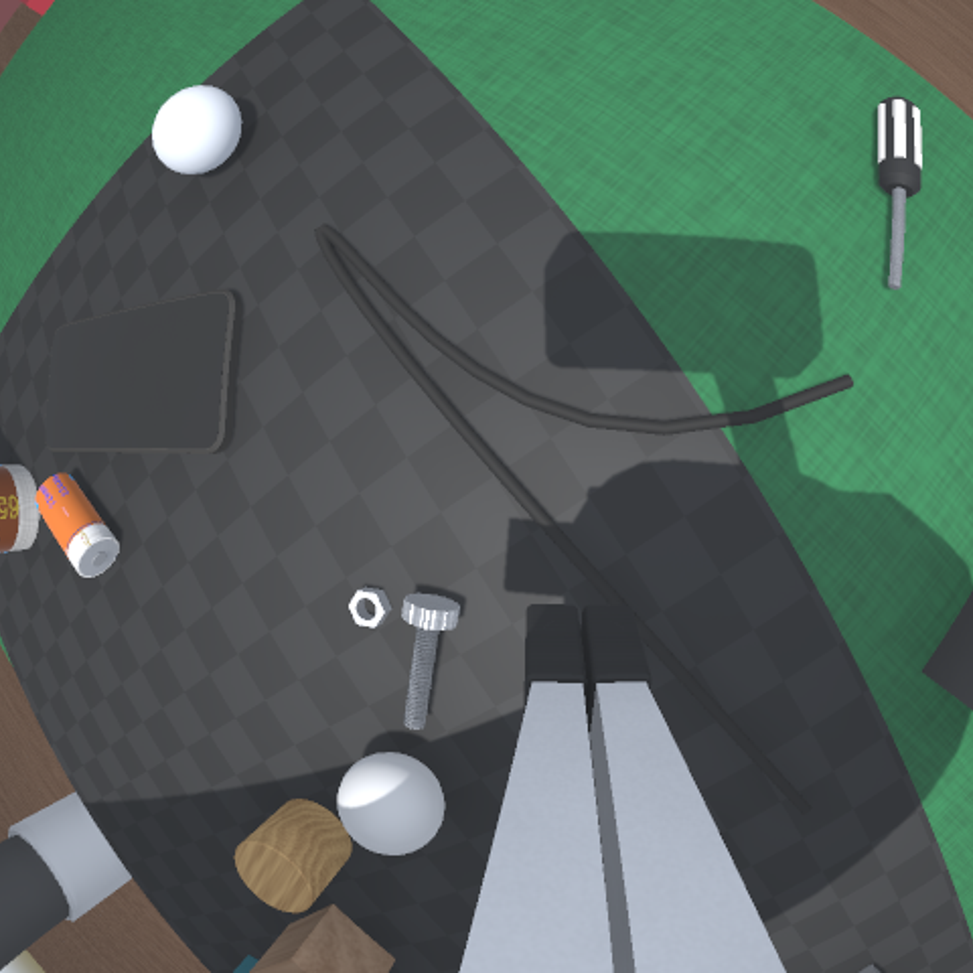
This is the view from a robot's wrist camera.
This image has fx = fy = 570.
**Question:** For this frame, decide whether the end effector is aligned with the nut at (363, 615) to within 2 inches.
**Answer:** no

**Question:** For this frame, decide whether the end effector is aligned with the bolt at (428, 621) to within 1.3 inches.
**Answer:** no

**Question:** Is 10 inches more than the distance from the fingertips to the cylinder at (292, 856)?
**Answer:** yes

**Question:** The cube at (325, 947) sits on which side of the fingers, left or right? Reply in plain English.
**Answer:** Relative to my fingers, the cube at (325, 947) is on my left.

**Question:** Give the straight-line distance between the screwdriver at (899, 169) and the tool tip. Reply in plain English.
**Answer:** The screwdriver at (899, 169) sits 18.9 centimeters from the gripper's fingertips.

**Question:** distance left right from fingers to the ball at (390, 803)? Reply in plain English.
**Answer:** The left/right gap between the gripper fingers and the ball at (390, 803) measures 5.6 centimeters left.

